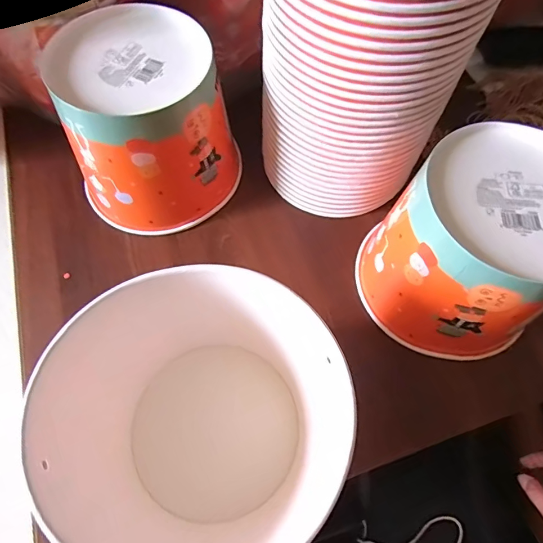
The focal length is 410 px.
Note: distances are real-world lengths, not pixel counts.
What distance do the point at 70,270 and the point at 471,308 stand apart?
0.350m

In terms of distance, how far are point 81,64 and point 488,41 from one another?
48.7 centimetres

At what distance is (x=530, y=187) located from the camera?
0.933 feet

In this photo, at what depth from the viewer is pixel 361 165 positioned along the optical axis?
1.184 ft

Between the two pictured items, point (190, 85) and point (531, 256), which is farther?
point (190, 85)

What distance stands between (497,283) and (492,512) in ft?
1.392

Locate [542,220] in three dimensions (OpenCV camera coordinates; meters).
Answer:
(0.184, -0.035, 0.272)

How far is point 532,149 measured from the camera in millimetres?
292

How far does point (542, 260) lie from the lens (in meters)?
0.257

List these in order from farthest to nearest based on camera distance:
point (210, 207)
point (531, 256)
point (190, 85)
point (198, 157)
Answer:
point (210, 207) → point (198, 157) → point (190, 85) → point (531, 256)

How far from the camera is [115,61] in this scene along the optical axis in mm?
333

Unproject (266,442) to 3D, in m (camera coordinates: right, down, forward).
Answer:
(-0.003, 0.135, 0.319)

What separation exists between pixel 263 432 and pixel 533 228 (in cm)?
24.6

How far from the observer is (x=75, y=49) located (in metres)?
0.330

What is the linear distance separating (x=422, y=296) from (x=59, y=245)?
33.9 cm

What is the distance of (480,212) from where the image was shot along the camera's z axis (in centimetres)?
27.5

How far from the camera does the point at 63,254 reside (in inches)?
15.62

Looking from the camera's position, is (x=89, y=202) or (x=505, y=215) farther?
(x=89, y=202)

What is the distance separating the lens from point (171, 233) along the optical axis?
40.7 cm

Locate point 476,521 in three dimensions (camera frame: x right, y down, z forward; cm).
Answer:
(26.4, 32.2, 51.6)

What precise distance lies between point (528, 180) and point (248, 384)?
261mm

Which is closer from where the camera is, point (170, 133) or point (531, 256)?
point (531, 256)

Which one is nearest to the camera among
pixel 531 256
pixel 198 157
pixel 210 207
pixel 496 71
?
pixel 531 256
